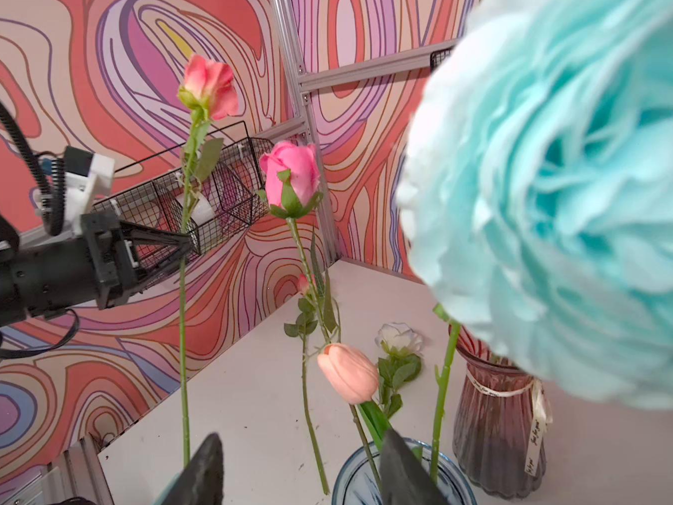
With the least rotation, the arm should get the tall stem at (443,388) off the edge of the image. Should the camera yaw left or right?
left
If the gripper moves left in the camera's view, relative to the cream ribbon at (540,405) is it heading away from it or toward it?
away from it
If one arm comes in from the left edge of the photo and another from the right, which arm is nearer to the cream ribbon at (540,405), left or right?
right
